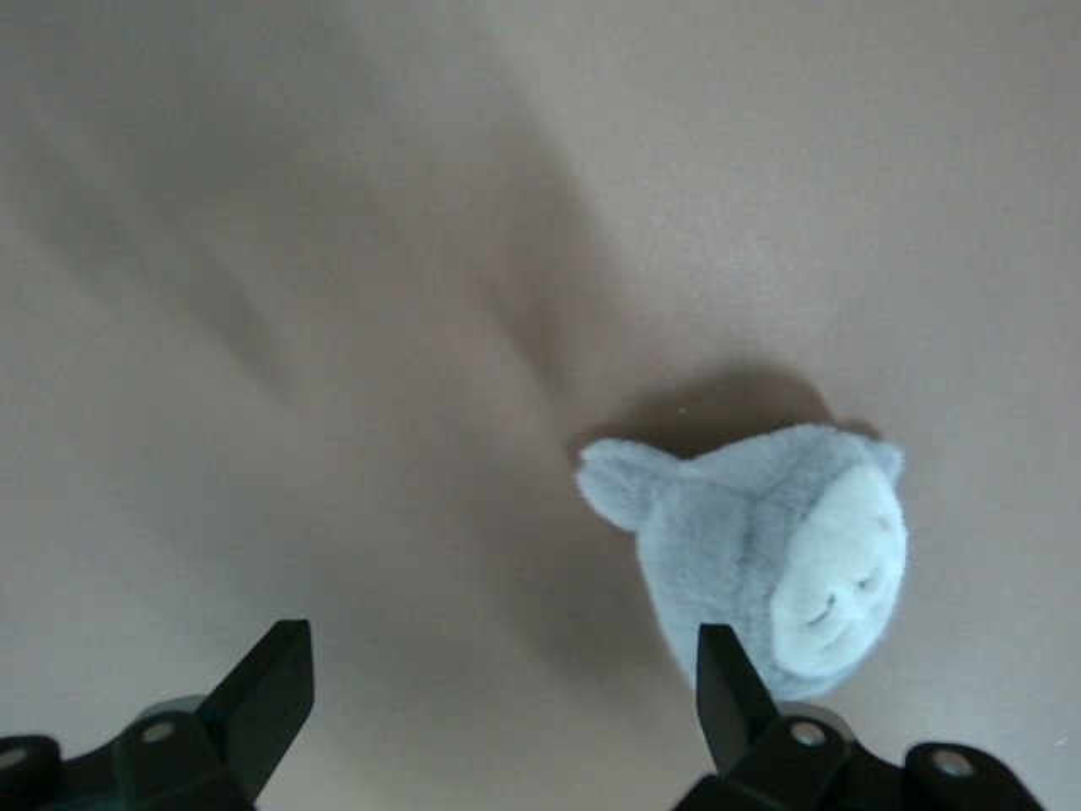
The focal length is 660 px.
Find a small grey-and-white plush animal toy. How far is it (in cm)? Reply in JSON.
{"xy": [771, 536], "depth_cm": 20.5}
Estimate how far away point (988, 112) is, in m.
0.181
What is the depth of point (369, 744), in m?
0.294
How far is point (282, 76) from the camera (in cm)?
17.5
